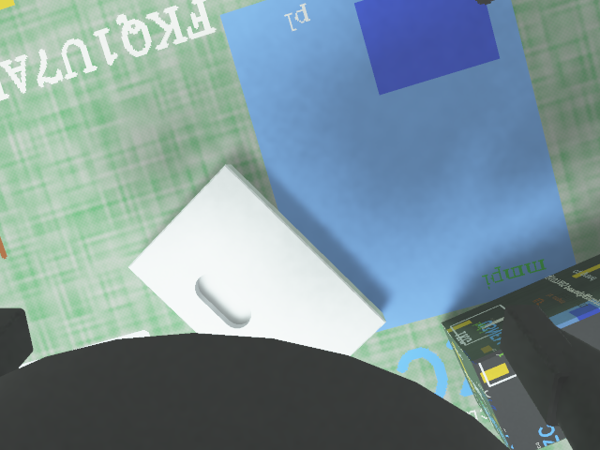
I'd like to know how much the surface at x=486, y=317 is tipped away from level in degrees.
90
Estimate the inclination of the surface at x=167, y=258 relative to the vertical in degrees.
90
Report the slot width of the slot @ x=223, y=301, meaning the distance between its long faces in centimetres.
1
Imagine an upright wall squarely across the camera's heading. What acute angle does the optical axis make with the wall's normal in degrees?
83
